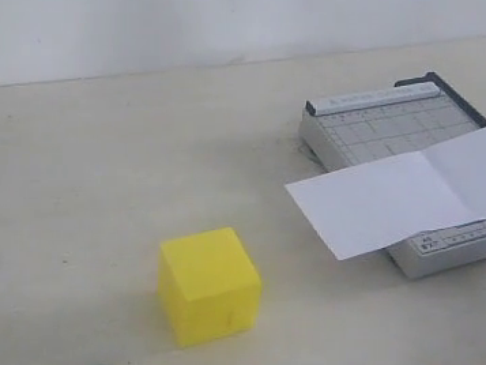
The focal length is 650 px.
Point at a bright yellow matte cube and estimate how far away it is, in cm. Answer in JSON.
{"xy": [208, 278], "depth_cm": 48.3}
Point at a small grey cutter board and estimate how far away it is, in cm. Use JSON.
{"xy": [354, 128], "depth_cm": 67.4}
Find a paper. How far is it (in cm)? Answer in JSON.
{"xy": [468, 179], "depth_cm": 64.7}
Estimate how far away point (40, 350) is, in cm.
49.1
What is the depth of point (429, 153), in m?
0.666
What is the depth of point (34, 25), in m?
0.658
